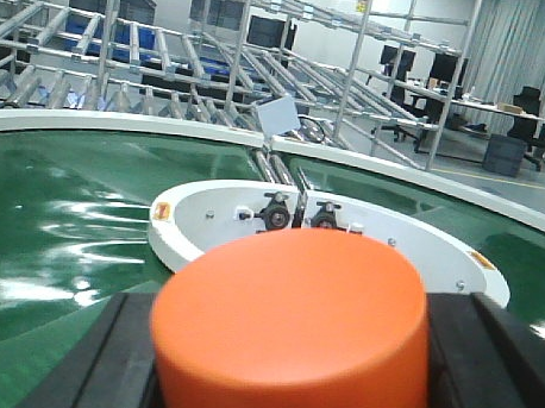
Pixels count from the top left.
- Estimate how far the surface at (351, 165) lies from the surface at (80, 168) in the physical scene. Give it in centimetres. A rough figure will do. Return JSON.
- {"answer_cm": 83}
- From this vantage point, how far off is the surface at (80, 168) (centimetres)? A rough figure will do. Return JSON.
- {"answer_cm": 121}
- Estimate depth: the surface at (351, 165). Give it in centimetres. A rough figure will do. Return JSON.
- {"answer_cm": 176}
